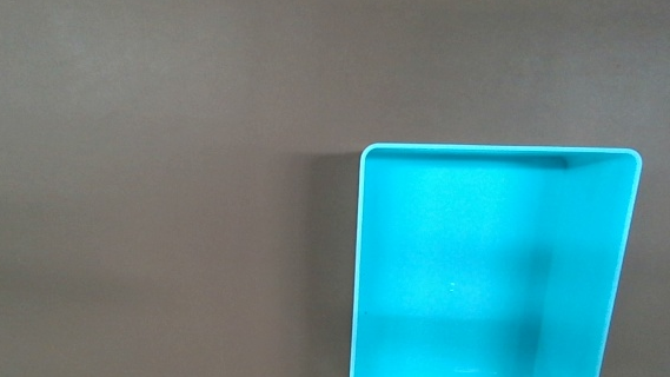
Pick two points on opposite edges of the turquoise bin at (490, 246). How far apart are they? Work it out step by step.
Real size ≈ 24.7 cm
Opposite edges: (354, 296), (611, 310)
Size in the image = sqrt((611 - 354)^2 + (310 - 296)^2) = 257 px
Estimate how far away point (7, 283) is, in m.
0.56
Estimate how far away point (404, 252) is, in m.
0.51
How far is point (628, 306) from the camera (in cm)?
52.1
